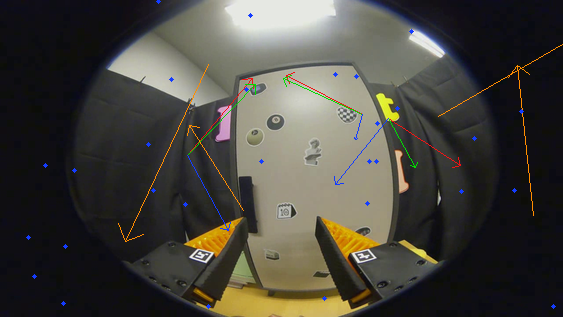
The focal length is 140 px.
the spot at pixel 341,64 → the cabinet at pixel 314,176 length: 37.2 cm.
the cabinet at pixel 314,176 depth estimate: 26.0 cm.
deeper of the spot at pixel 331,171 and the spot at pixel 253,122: The spot at pixel 253,122.
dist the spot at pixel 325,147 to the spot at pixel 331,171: 5.3 cm.
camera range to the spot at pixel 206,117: 93.0 cm.
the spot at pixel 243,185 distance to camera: 26.0 cm.
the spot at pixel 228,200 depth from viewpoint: 76.6 cm.
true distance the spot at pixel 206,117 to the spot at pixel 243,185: 95.1 cm.
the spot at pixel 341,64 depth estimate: 28.8 cm.
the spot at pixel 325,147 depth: 26.5 cm.
